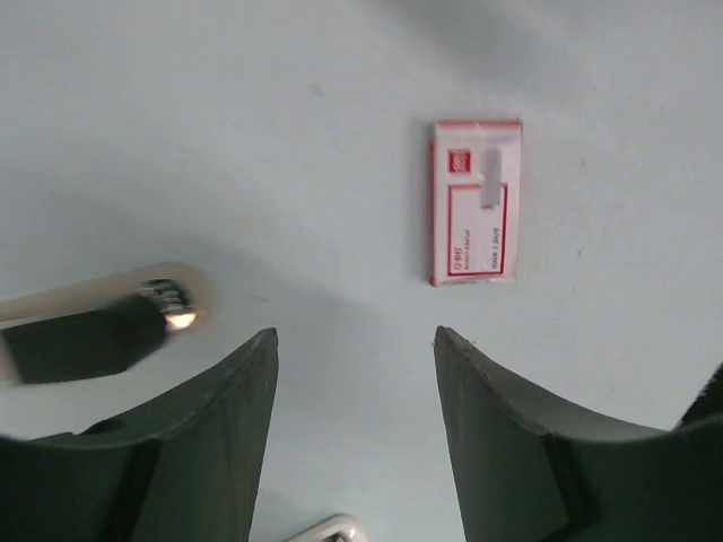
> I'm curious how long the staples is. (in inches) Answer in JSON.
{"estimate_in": 2.9}
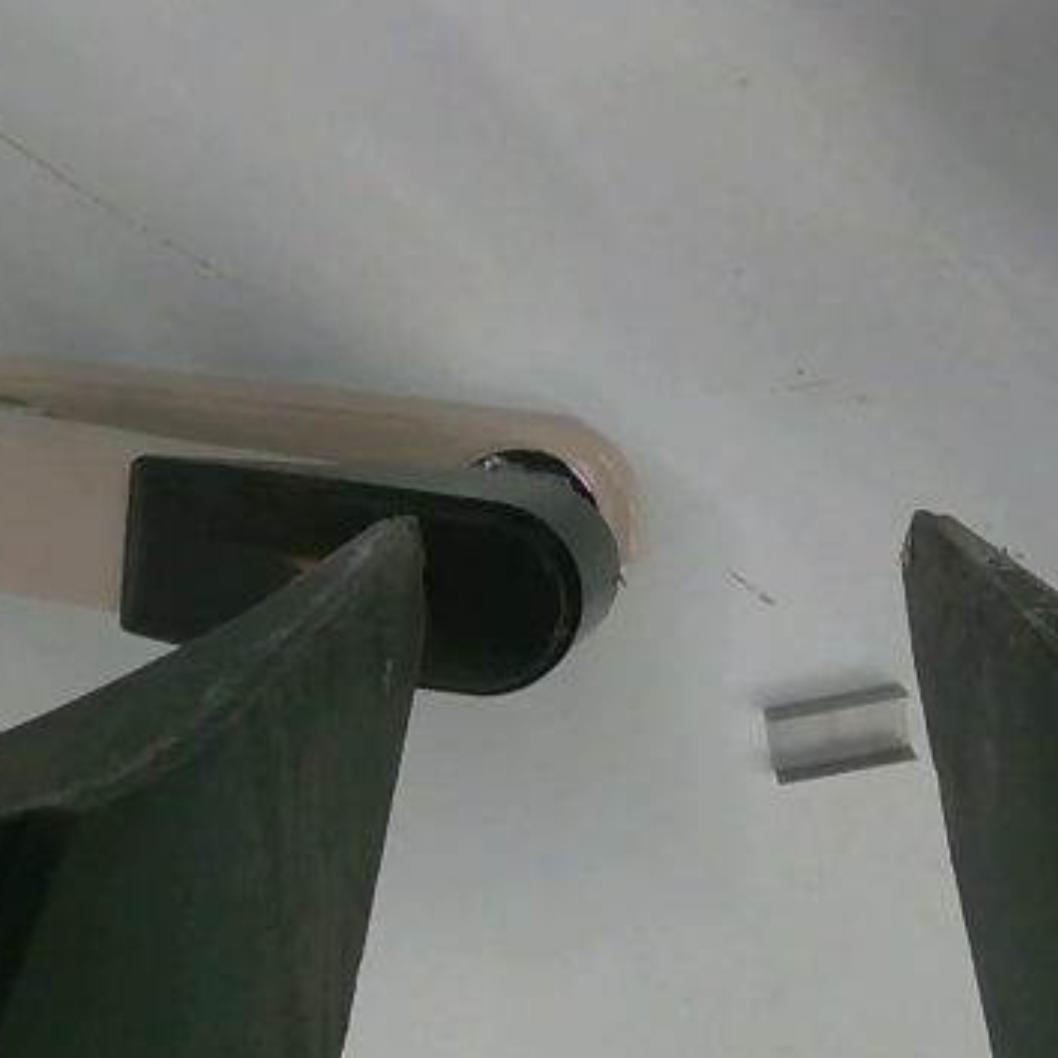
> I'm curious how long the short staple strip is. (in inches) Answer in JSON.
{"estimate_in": 1.0}
